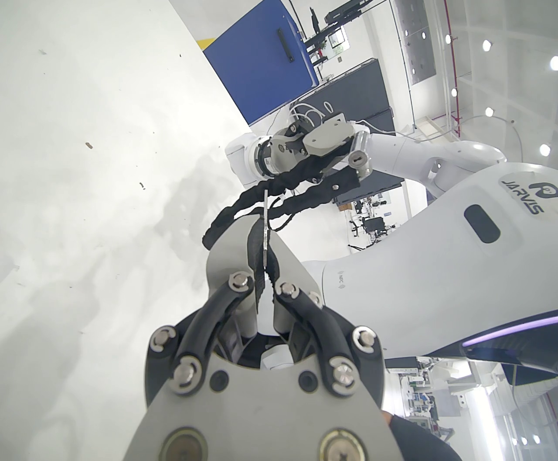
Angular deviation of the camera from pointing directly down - 66 deg
